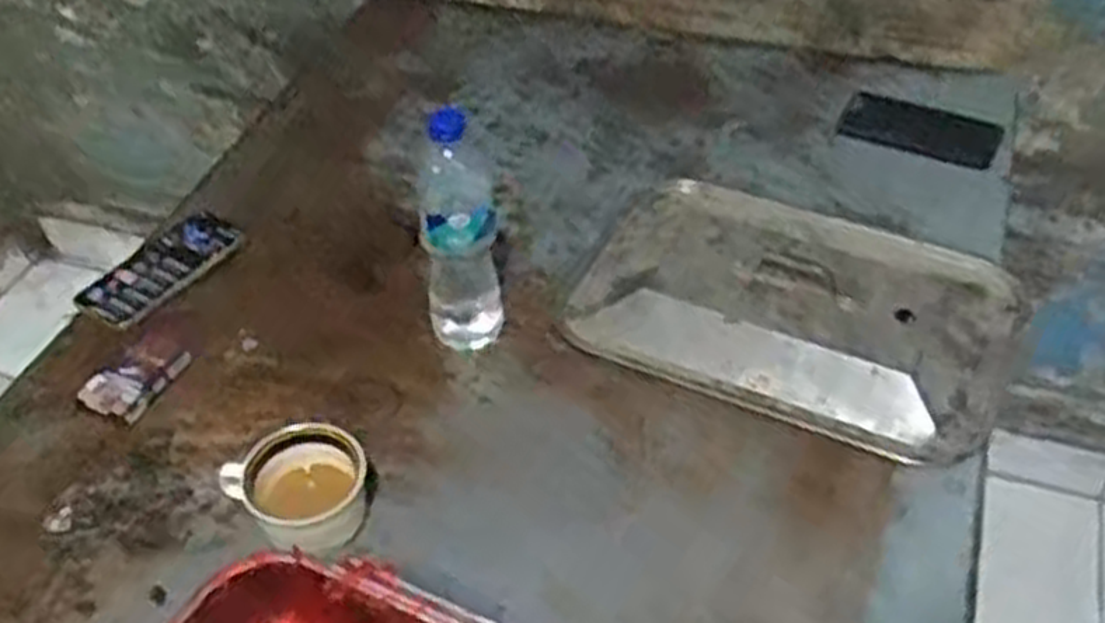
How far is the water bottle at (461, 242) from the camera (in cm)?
94.7
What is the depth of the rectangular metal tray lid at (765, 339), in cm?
101.9
